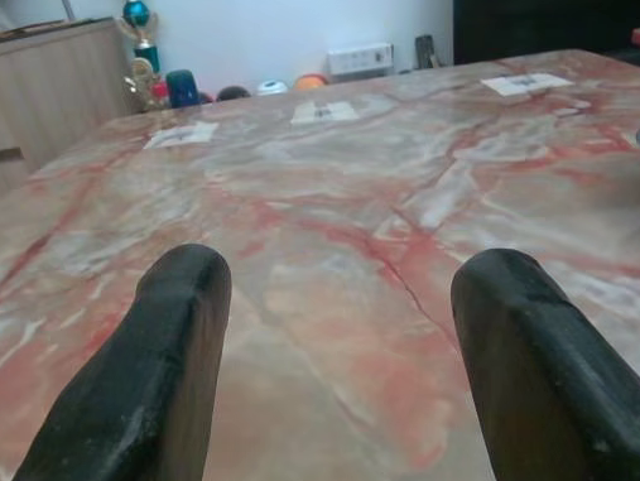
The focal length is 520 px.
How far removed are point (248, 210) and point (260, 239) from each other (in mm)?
66

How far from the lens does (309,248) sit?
1.287 ft

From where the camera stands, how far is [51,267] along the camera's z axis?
42.7 cm

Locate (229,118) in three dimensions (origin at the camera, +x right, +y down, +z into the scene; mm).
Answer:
(-144, -194, 814)

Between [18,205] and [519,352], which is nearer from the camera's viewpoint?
[519,352]

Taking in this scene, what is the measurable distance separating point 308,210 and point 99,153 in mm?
436

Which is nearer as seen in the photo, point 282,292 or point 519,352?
point 519,352

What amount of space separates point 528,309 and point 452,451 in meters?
0.159

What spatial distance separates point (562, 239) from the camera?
35.5cm

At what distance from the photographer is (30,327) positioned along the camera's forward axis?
1.144 ft

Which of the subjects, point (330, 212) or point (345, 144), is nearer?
point (330, 212)

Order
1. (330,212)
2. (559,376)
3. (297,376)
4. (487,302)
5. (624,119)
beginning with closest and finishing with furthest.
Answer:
(559,376), (487,302), (297,376), (330,212), (624,119)

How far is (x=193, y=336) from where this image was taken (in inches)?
2.86

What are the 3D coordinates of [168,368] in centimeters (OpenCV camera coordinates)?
(-1.9, 1.6, 6.4)

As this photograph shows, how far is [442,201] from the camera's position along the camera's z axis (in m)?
0.434

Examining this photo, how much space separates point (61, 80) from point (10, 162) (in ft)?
0.742

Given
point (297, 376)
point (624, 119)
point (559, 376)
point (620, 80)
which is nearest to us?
point (559, 376)

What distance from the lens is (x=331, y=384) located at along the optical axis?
0.855ft

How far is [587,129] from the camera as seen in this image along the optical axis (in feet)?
1.775

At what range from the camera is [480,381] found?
3.76 inches

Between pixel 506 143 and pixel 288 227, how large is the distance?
26.0 centimetres

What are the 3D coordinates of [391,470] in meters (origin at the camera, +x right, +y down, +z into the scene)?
(0.030, 0.096, 0.212)

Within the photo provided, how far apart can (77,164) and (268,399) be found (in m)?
0.582
